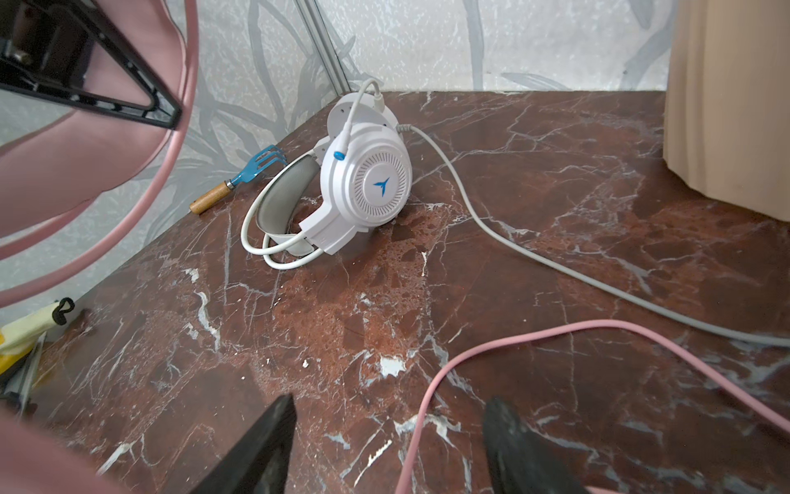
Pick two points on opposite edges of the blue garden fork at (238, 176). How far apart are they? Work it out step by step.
Actual span ≈ 19.1 cm
Edges: (190, 204), (282, 152)
Span in the image = √((282 - 190)² + (204 - 152)²) = 106 px
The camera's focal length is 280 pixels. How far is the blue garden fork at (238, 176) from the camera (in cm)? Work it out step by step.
Depth = focal length · actual span / span in the image = 280 · 19.1 / 106 = 50.5 cm
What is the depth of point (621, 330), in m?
0.169
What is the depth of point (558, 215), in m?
0.237
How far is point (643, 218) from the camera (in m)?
0.208
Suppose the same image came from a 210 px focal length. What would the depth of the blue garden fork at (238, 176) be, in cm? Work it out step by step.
Depth = focal length · actual span / span in the image = 210 · 19.1 / 106 = 37.8 cm
